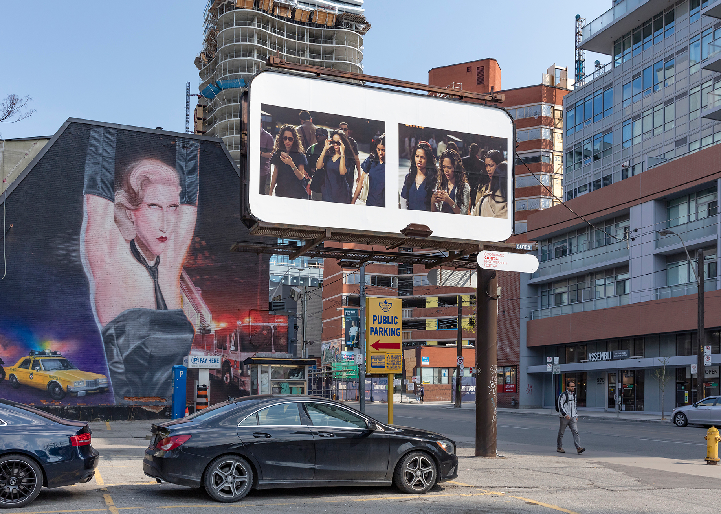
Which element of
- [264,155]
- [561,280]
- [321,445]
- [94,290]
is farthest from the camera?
[561,280]

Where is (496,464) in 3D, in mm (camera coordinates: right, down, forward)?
(2645, 4028, 14352)

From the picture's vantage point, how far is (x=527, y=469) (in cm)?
1375

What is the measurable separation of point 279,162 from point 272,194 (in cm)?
64

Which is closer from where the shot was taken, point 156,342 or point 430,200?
point 430,200

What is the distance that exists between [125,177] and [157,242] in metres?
2.88

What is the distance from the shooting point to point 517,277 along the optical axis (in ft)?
181

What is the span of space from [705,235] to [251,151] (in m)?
31.6

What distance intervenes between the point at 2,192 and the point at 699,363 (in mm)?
30124

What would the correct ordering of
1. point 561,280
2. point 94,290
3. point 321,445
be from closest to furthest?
point 321,445 < point 94,290 < point 561,280

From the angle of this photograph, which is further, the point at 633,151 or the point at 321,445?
the point at 633,151

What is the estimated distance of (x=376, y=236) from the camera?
1458cm

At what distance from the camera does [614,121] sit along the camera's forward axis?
50080mm

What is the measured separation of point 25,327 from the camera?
89.7ft

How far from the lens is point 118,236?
95.1 ft

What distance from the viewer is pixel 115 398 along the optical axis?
28338 millimetres

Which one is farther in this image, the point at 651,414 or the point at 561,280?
the point at 561,280

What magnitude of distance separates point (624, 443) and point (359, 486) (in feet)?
43.4

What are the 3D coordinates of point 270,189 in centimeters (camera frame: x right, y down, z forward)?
(-168, -125, 1374)

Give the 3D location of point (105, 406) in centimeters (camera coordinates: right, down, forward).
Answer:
(-972, 568, 2815)

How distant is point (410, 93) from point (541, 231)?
131ft

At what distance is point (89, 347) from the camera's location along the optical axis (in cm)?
2818

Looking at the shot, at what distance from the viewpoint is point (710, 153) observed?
1481 inches
